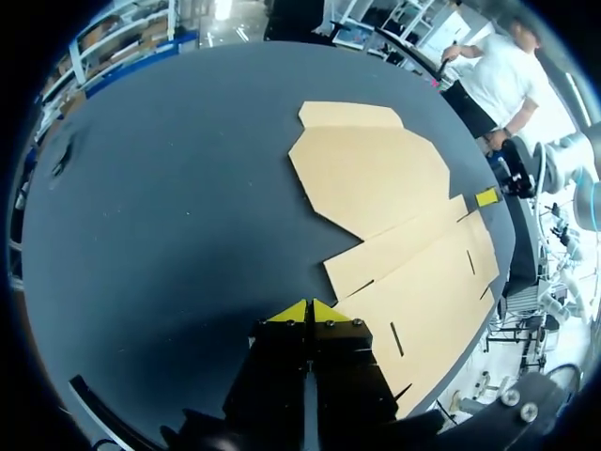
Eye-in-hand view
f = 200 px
which one closer to camera, the spot at (426, 104) or the spot at (154, 133)? Use a full sentence.
Answer: Of the spot at (154, 133) and the spot at (426, 104), the one nearer the lens is the spot at (154, 133).
Give the depth of the cardboard at (394, 216) relative to the camera. Report lengths in cm. Use a full sentence.
Answer: The cardboard at (394, 216) sits 20.6 centimetres from the camera.
Where along the depth axis is the spot at (215, 110), counting from the camera, in cm? Use a full sentence.
Answer: From the viewpoint of this photo, the spot at (215, 110) is 18.0 centimetres away.
Depth estimate for the spot at (423, 374), please. Report lengths in cm. Use a full sentence.
Answer: The spot at (423, 374) is at a depth of 16.3 centimetres.
